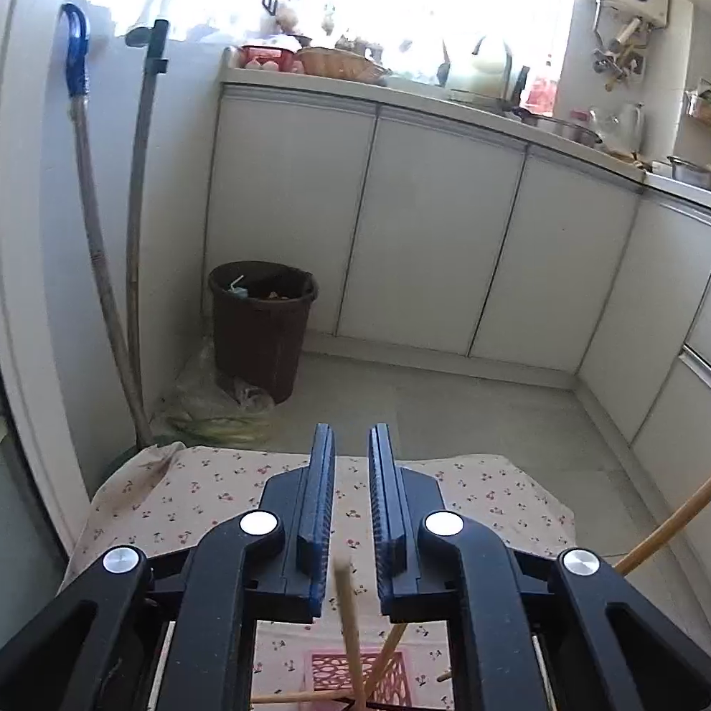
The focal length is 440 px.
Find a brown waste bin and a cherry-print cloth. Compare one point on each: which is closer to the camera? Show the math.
Brown waste bin: pixel (260, 329), depth ~ 94.0 cm
Cherry-print cloth: pixel (168, 494), depth ~ 46.3 cm
Depths: 46.3 < 94.0
Closer to the camera: cherry-print cloth
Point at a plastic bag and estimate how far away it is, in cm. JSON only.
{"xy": [209, 413], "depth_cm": 93.9}
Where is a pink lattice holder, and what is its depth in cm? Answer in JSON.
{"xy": [324, 666], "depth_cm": 25.9}
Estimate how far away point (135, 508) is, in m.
0.442
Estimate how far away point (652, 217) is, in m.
1.011
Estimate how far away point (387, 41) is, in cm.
140.1
